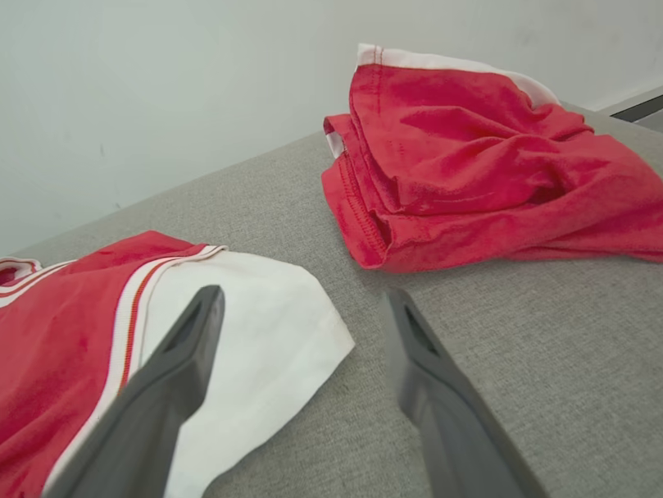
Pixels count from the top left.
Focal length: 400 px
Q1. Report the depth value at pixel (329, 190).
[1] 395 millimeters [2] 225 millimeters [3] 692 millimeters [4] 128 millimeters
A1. [2]

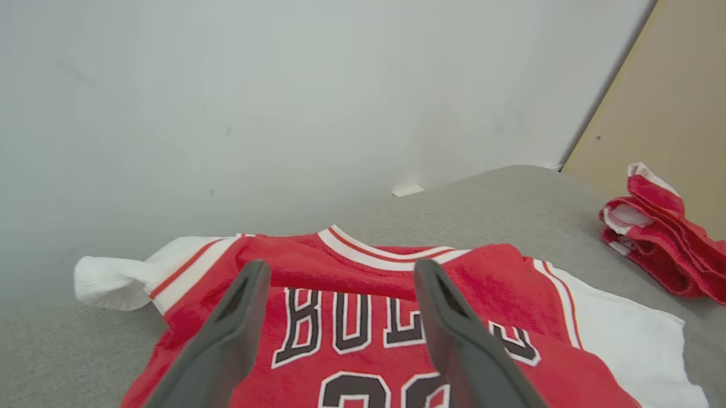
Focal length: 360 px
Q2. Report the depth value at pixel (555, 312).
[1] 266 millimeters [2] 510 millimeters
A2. [1]

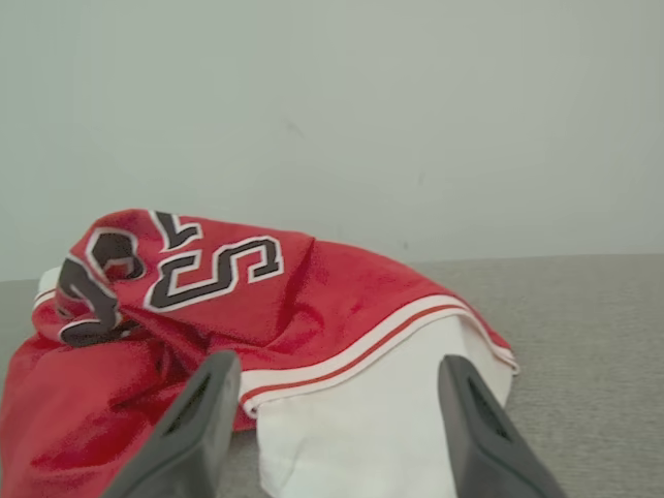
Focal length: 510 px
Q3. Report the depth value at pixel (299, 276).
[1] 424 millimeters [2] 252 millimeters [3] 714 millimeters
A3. [2]

